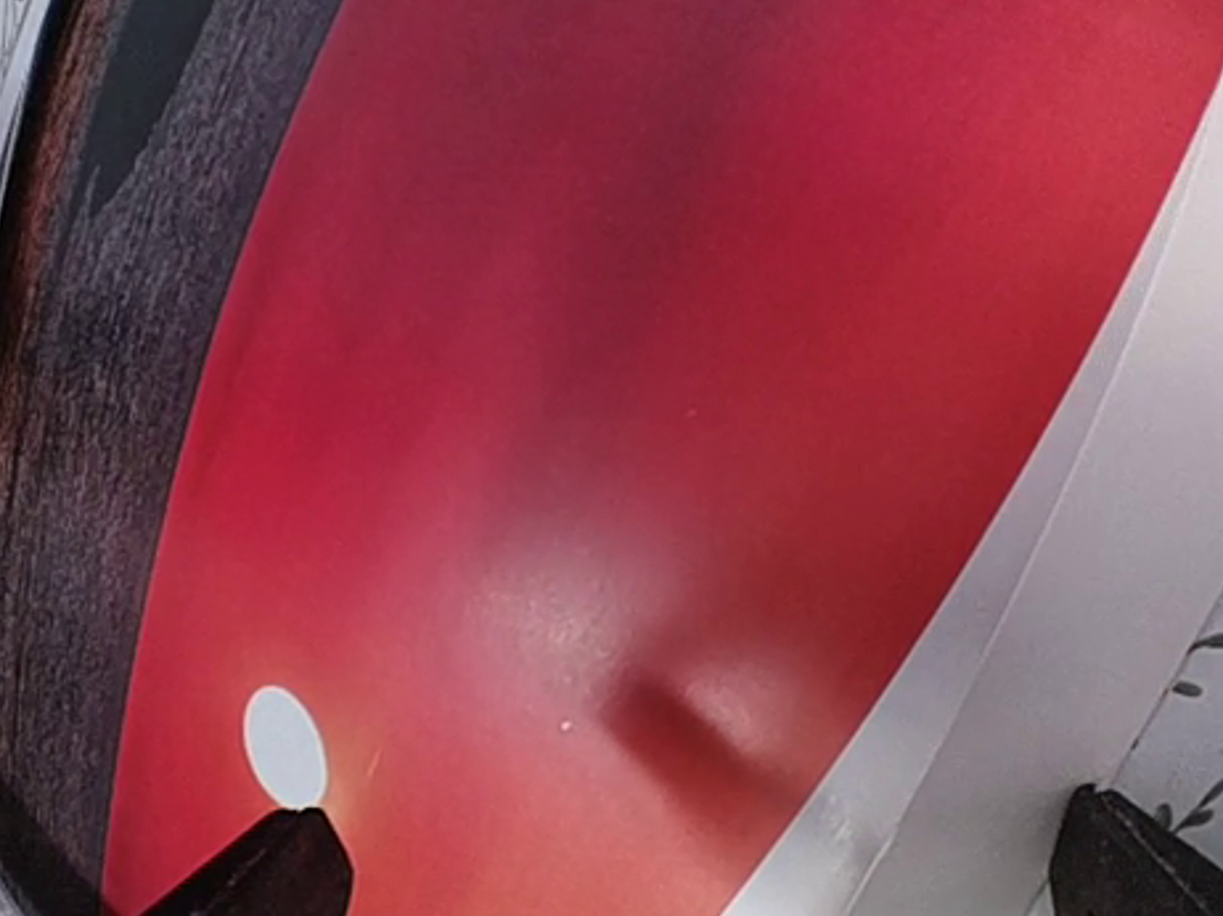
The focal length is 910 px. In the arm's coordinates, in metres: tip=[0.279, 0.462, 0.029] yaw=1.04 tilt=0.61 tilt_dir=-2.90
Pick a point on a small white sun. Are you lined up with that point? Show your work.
Small white sun: pixel (281, 737)
Spot straight below the gripper: (758, 799)
Offset right in the picture: about -0.094 m
Offset up in the picture: about -0.010 m (measured parallel to the ground, though from here the point appears above the landing spot)
Picture right, in the arm's axes = (cos(yaw), sin(yaw)) = (cos(1.04), sin(1.04)) = (0.506, 0.862)
Picture up, in the arm's axes = (-sin(yaw), cos(yaw)) = (-0.862, 0.506)
Move = offset right * picture right + offset up * picture up = -0.094 * (0.506, 0.862) + (-0.010) * (-0.862, 0.506) = (-0.039, -0.086) m
Goal = tip + move = (0.279, 0.462) + (-0.039, -0.086) = (0.240, 0.376) m
Distance to move = sqrt((-0.039)^2 + (-0.086)^2) = 0.094 m
Lined up (within 0.02 m)? 0.094 >= 0.02, so no
